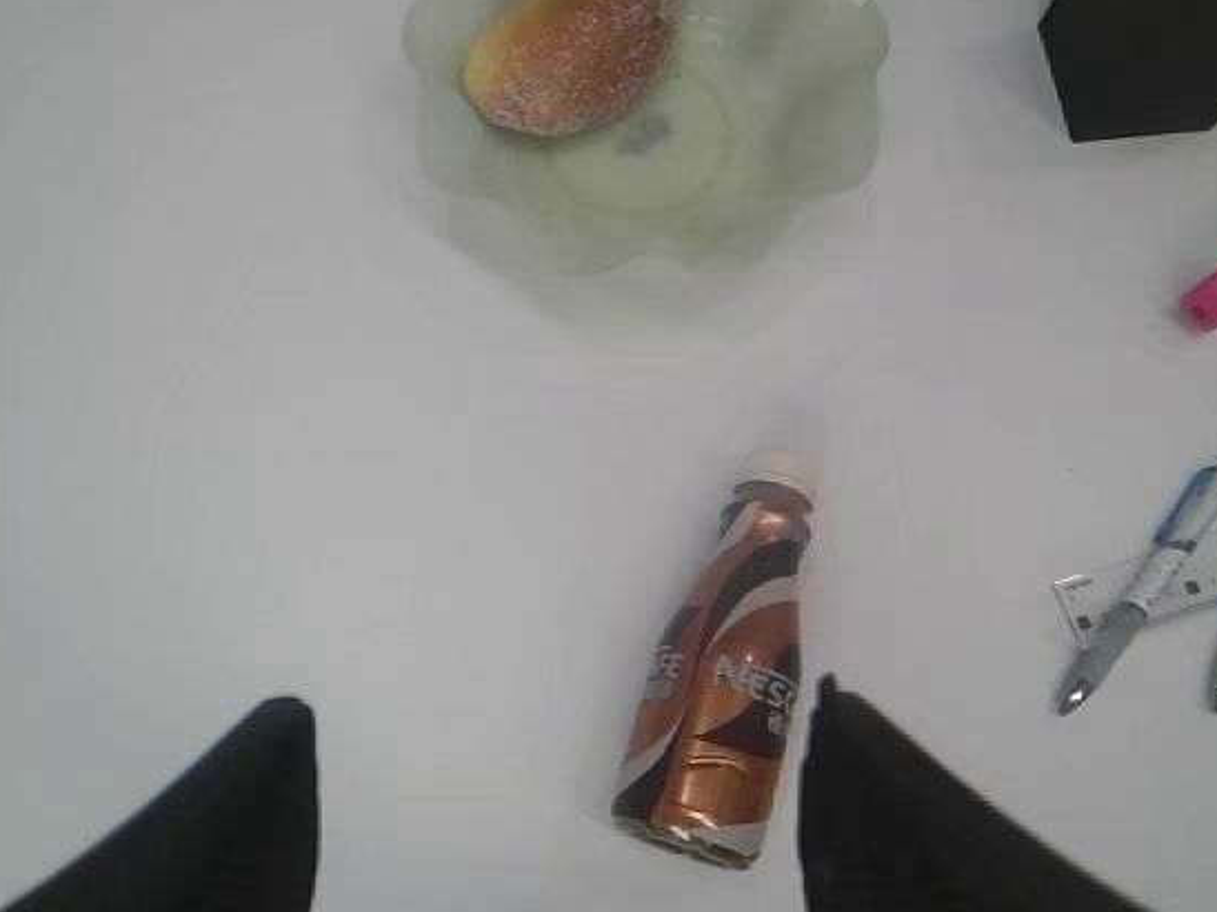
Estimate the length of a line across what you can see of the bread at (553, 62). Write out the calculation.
Real size: about 9.1 cm
Edges: (469, 62), (665, 62)
Size in the image = 665 - 469 = 196 px
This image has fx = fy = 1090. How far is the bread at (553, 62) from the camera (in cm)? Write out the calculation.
Distance from the camera = focal length * real size / size in the image = 1090 * 9.1 / 196 = 50.6 cm
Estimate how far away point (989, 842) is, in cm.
8.8
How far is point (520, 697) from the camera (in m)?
0.458
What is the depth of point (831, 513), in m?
0.481
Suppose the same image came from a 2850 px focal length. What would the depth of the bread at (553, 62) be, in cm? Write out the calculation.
Distance from the camera = focal length * real size / size in the image = 2850 * 9.1 / 196 = 132.3 cm
